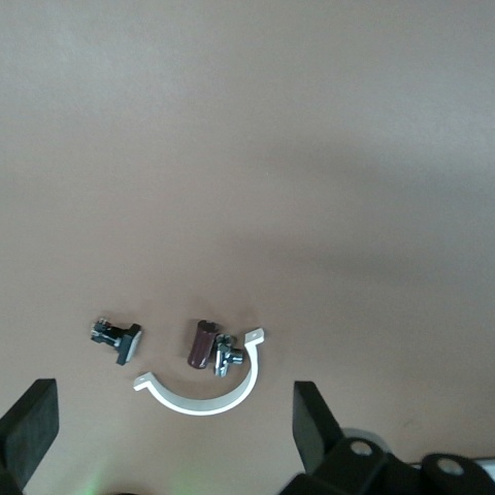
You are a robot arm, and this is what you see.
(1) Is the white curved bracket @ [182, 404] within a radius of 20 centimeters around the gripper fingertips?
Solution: No
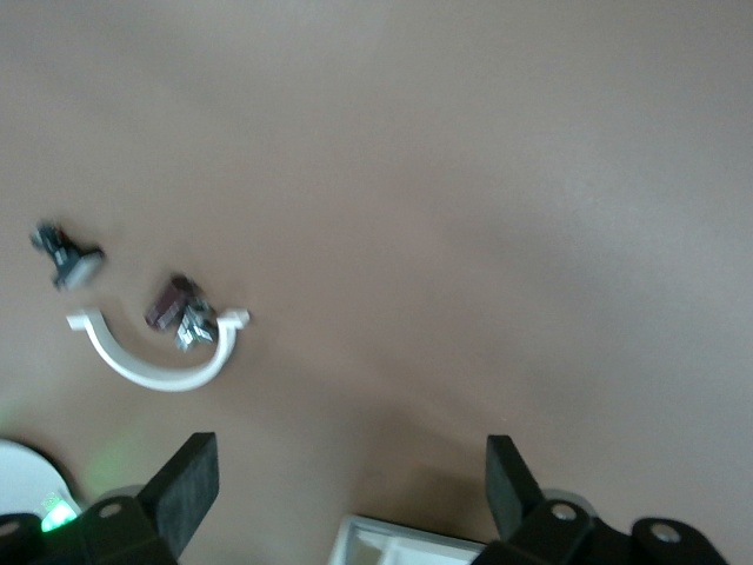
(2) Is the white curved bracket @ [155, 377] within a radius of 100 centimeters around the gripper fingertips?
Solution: Yes
